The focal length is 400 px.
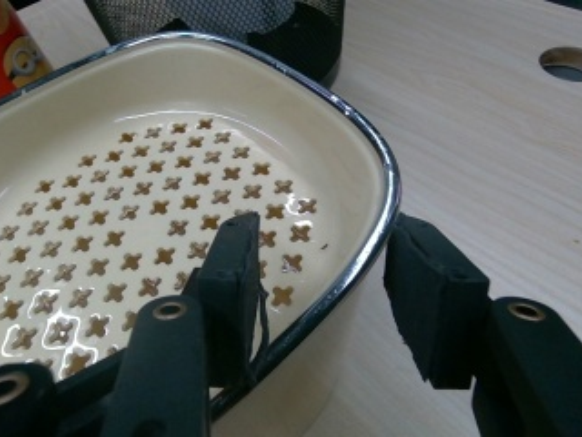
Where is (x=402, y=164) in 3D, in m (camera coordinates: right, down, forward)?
(0.079, -0.038, 0.278)

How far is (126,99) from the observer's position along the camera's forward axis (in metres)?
0.200

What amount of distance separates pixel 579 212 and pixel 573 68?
160 mm

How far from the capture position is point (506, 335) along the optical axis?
0.207 ft

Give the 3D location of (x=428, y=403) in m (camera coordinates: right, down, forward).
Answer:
(0.066, 0.089, 0.189)

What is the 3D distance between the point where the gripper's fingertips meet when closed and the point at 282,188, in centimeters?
6.8

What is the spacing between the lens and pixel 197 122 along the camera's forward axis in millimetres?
200

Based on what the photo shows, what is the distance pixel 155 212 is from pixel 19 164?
0.076 metres

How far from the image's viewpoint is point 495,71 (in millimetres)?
329

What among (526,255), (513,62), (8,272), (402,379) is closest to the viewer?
(8,272)

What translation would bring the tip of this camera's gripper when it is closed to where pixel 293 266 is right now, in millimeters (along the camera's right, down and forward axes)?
(-7, 10, 41)

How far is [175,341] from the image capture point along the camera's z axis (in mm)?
61

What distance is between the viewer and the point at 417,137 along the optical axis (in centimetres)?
29.3

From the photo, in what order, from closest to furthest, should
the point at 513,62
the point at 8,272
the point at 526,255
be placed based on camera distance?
the point at 8,272 < the point at 526,255 < the point at 513,62

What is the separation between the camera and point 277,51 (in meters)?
0.270

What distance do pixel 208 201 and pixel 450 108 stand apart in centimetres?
22.2

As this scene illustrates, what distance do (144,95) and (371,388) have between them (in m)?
0.187

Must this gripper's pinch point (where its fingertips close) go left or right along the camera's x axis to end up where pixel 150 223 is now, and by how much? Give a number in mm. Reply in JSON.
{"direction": "left", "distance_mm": 70}

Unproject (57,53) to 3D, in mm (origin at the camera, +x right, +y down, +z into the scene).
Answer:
(-252, -177, 420)

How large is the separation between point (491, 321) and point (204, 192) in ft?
0.445

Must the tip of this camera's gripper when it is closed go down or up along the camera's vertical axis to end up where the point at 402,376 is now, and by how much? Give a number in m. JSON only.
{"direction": "down", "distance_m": 0.070}

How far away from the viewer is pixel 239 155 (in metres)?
0.189

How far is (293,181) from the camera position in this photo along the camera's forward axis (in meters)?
0.177

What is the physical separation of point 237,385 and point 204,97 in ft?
0.519

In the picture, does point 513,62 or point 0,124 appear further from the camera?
point 513,62

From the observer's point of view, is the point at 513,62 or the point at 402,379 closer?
the point at 402,379
